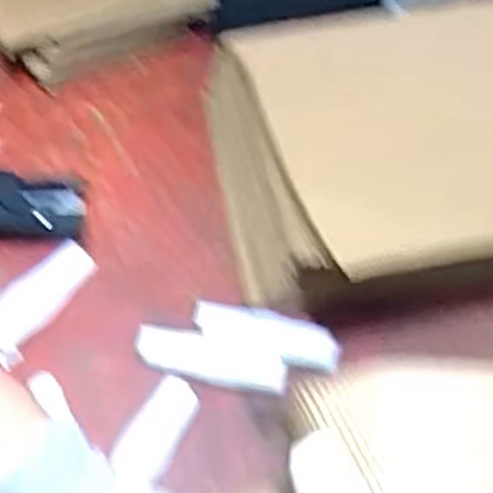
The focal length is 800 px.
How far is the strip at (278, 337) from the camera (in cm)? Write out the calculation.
Endpoints: (193, 312), (340, 354)
True size: about 10.0 cm
Size in the image = sqrt((340 - 193)^2 + (354 - 312)^2) = 153 px
Depth = focal length * true size / size in the image = 800 * 10.0 / 153 = 52.3 cm
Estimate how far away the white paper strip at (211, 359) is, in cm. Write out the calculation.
Endpoints: (135, 340), (286, 380)
True size: about 10.1 cm
Size in the image = sqrt((286 - 135)^2 + (380 - 340)^2) = 156 px
Depth = focal length * true size / size in the image = 800 * 10.1 / 156 = 51.8 cm
